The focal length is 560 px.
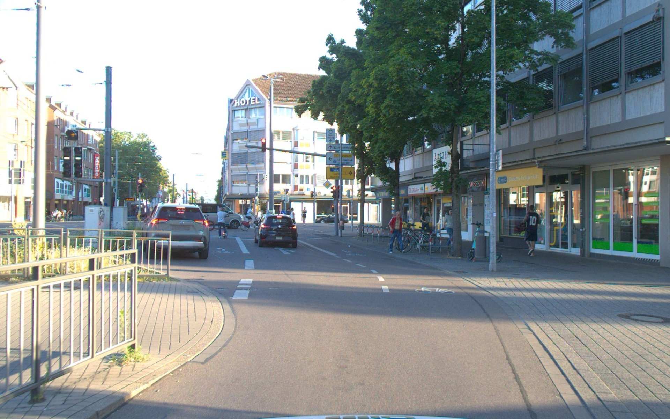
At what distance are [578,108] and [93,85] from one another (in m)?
17.7

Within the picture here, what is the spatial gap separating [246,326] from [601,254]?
50.1 ft

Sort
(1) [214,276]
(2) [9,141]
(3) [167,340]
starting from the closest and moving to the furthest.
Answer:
(3) [167,340]
(1) [214,276]
(2) [9,141]

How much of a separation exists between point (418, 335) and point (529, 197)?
17.7 meters

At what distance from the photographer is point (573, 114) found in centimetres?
2032

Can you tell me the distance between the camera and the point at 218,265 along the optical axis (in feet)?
51.8

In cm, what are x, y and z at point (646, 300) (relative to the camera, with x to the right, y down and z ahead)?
(544, 160, 1004)

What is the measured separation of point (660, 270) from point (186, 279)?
1206cm

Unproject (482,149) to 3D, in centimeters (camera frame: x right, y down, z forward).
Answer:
(687, -262, 2731)

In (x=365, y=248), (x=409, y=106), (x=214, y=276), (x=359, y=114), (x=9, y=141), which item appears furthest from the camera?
(x=9, y=141)

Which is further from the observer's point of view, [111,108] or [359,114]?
[359,114]

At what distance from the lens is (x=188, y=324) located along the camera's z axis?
23.0 feet

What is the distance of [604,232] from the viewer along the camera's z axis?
63.8 ft

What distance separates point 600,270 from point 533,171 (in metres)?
5.40

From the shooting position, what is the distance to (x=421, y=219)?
30.8 meters

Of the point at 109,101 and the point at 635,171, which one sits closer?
the point at 635,171

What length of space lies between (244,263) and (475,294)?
8.16m

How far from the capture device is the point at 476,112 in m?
16.7

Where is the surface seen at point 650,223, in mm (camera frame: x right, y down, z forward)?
(10285, 565, 18711)

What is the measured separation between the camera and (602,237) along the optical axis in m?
20.7

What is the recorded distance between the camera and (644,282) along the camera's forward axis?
1292 centimetres

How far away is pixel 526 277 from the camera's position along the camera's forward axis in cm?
1359
